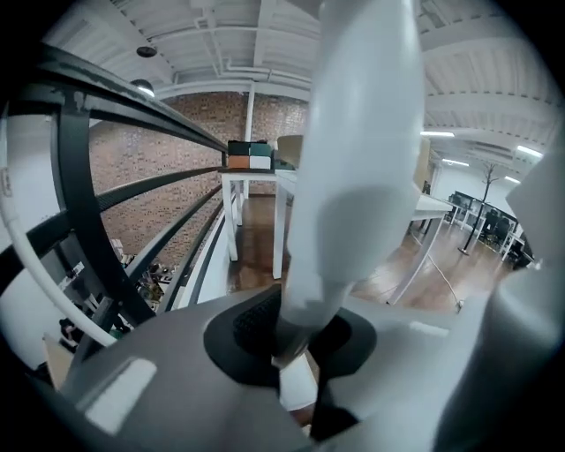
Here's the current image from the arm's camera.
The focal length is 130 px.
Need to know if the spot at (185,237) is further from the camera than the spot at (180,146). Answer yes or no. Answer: yes
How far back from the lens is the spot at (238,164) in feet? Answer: 2.6
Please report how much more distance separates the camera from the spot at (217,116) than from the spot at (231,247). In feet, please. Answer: 3.8
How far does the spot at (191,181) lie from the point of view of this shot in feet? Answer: 8.1
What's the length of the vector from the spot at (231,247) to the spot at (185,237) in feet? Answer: 8.9
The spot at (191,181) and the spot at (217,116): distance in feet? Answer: 4.9
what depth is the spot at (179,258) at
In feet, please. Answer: 9.6
